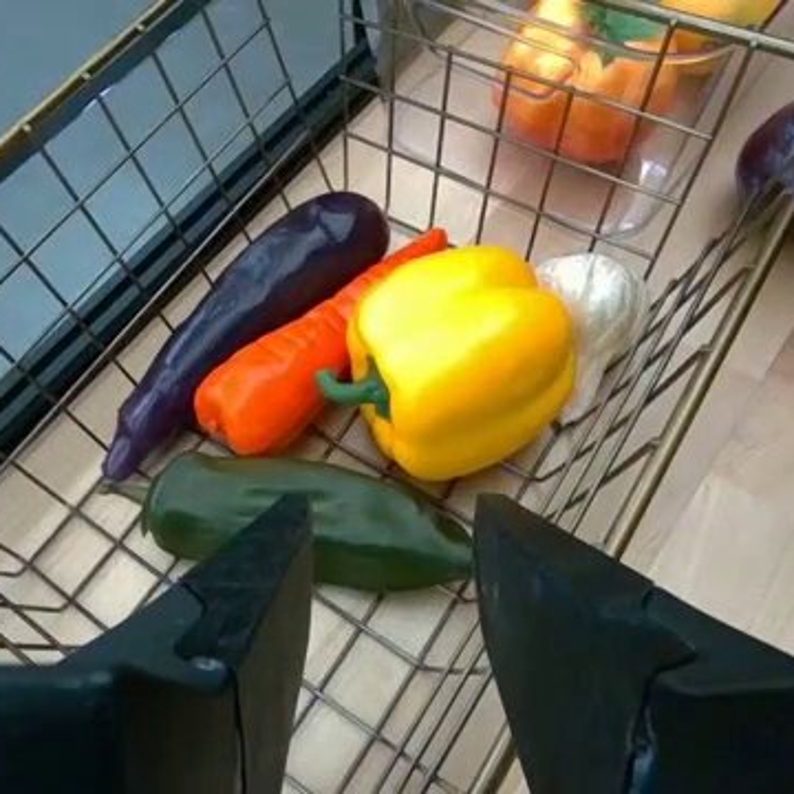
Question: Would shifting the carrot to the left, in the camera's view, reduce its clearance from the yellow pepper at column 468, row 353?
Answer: No.

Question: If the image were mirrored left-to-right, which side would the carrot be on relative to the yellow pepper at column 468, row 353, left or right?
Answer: Right.

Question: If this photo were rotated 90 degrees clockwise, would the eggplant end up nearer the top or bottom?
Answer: Top.

